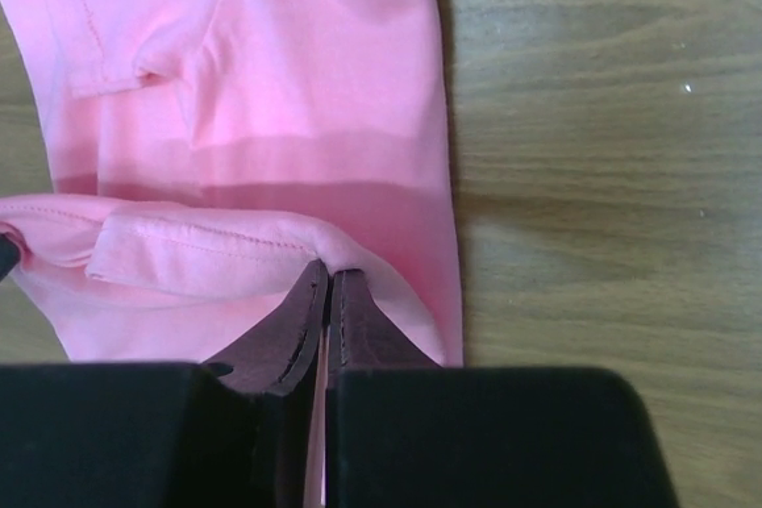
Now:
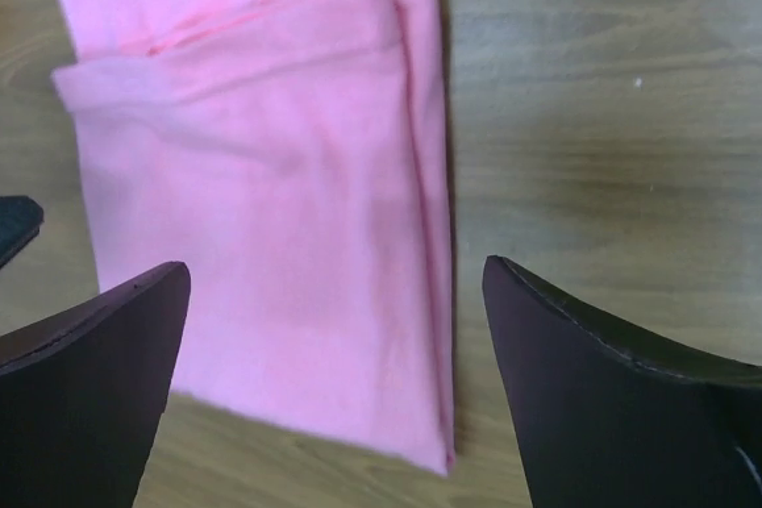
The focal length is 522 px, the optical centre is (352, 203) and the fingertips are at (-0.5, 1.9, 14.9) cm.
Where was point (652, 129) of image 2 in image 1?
[698, 143]
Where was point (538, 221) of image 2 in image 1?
[563, 250]
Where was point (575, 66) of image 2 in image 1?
[605, 69]
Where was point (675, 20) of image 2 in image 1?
[735, 11]
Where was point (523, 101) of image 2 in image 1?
[541, 112]
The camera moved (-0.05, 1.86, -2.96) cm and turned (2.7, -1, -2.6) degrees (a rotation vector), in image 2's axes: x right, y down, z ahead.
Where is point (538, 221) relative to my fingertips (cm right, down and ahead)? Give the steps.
Match in image 1: (563, 250)
Lens distortion: small
Corrected for the turn = (563, 250) rotated by (-2.7, 1, 2.6) degrees = (572, 285)
Shift in y = 285 - 221 = 64 px
Pixels from centre = 285 - 203 = 82 px
Depth = (focal length × move down - pixels from centre × move ahead) / shift = (522 × 1.86 - 82 × (-2.96)) / 64 = (970.92 - (-242.72)) / 64 = 1213.64 / 64 = 19.0 cm
Right of the camera = (x - centre x) × depth / focal length = (538 - 352) × 19.0 / 522 = 6.8 cm
Down from the camera = (y - centre y) × depth / focal length = (221 - 203) × 19.0 / 522 = 0.7 cm
Offset = (right, down, depth) - fingertips = (6.8, 0.7, 19.0) - (-0.5, 1.9, 14.9) = (7.3, -1.2, 4.1) cm
Between the fingers? no
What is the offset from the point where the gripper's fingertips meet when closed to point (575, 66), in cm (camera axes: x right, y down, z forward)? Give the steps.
Match in image 1: (605, 69)
Lens distortion: small
Corrected for the turn = (605, 69) rotated by (-2.7, 1, 2.6) degrees = (619, 106)
Shift in x = 619 - 575 = 44 px
Pixels from centre = 619 - 352 = 267 px
Depth = (focal length × move right - pixels from centre × move ahead) / shift = (522 × (-0.05) - 267 × (-2.96)) / 44 = (-26.1 - (-790.32)) / 44 = 764.22 / 44 = 17.4 cm
Right of the camera = (x - centre x) × depth / focal length = (575 - 352) × 17.4 / 522 = 7.4 cm
Down from the camera = (y - centre y) × depth / focal length = (66 - 203) × 17.4 / 522 = -4.6 cm
Offset = (right, down, depth) - fingertips = (7.4, -4.6, 17.4) - (-0.5, 1.9, 14.9) = (7.9, -6.5, 2.5) cm
Between the fingers? no
